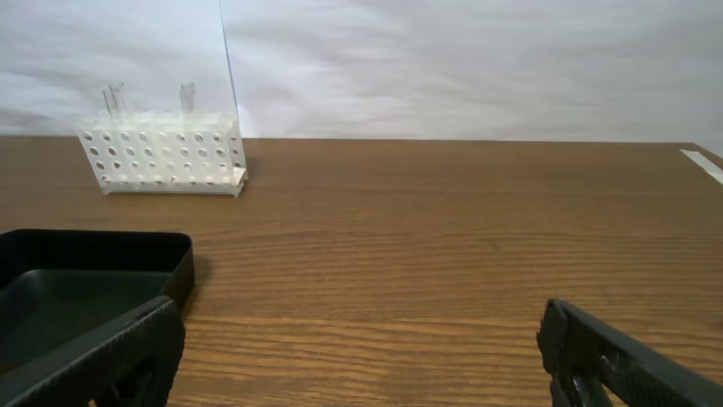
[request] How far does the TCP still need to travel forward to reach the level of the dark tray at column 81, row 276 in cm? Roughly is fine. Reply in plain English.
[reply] Still 20 centimeters.
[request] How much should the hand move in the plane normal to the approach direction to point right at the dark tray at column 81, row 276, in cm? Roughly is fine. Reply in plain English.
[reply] In gripper coordinates, pointing the fingers straight at the dark tray at column 81, row 276 calls for a shift of 27 centimeters to the left and 15 centimeters down.
